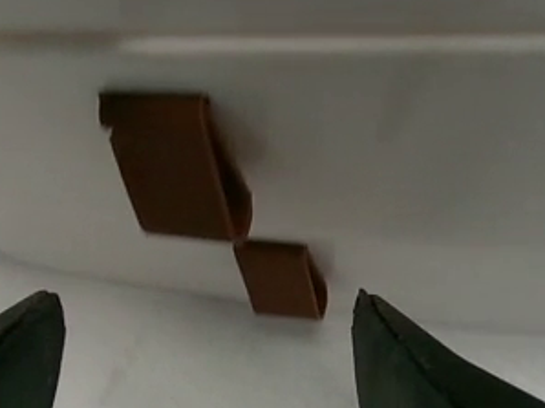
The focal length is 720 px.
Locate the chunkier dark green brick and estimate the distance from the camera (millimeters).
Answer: I can't see the chunkier dark green brick here.
